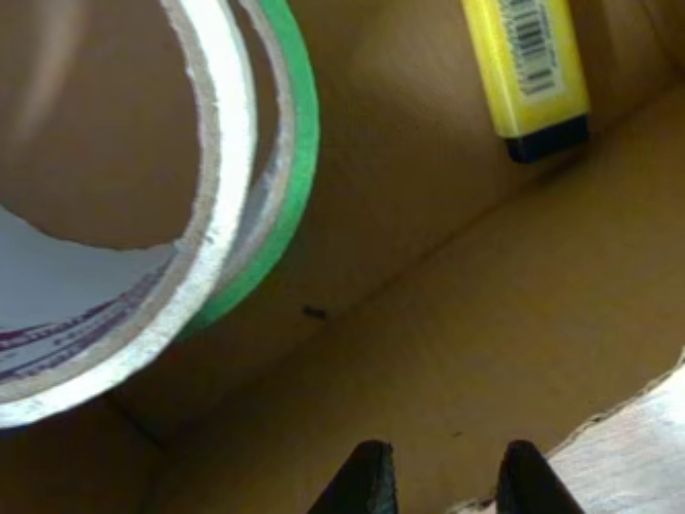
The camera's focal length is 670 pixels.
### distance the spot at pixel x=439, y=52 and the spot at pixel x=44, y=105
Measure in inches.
3.7 inches

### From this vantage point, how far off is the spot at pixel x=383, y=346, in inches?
6.2 inches

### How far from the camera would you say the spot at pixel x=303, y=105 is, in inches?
4.8 inches

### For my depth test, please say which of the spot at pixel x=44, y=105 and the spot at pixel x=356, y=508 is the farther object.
the spot at pixel x=44, y=105

